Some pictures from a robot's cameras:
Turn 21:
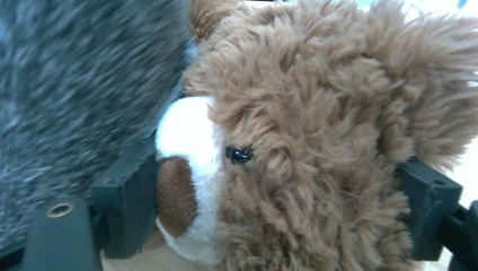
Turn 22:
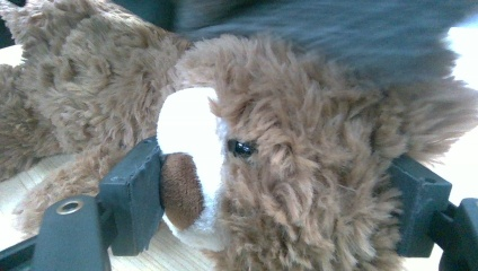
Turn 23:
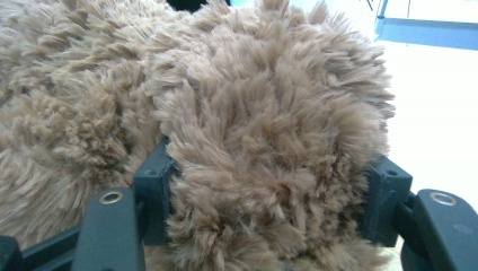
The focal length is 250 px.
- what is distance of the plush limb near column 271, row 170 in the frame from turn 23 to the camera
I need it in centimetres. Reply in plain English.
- It's about 7.4 centimetres away.
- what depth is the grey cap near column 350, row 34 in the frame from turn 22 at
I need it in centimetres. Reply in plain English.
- I'd estimate 7.1 centimetres.
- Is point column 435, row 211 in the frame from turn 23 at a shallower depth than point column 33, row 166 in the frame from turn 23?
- Yes
